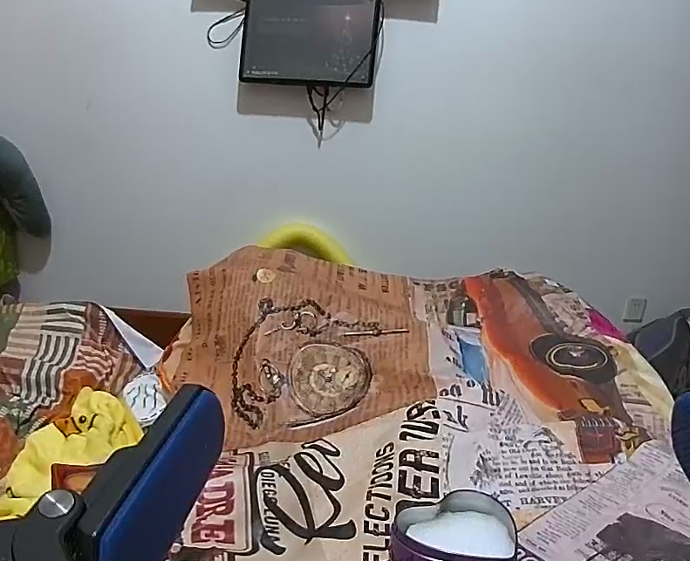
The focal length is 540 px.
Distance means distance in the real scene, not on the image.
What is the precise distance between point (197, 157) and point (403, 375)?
112.4 cm

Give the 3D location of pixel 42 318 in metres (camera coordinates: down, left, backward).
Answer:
(0.097, 0.702, -1.092)

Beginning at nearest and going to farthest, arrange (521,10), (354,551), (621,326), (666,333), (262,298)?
(354,551), (262,298), (521,10), (666,333), (621,326)

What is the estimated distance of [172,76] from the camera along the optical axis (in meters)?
1.519

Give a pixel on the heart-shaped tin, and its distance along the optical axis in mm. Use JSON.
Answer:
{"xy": [455, 540], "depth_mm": 385}

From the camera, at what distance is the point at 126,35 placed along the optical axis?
4.823ft

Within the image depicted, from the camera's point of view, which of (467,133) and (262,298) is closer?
(262,298)

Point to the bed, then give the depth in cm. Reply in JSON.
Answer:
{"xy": [621, 549], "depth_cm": 37.1}

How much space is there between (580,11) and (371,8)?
0.686 metres

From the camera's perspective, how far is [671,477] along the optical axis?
1.485 feet

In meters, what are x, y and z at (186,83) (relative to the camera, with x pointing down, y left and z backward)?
(-0.587, 0.508, -1.526)

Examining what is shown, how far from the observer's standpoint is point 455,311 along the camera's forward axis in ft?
3.330

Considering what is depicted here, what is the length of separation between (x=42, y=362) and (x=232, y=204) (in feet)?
2.738

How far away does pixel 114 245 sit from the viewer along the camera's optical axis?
168.6 cm

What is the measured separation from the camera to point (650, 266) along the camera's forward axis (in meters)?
1.739

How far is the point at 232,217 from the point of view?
1665mm

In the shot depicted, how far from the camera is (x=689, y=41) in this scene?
1452mm

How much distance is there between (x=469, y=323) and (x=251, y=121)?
963mm

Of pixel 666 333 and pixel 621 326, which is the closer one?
pixel 666 333
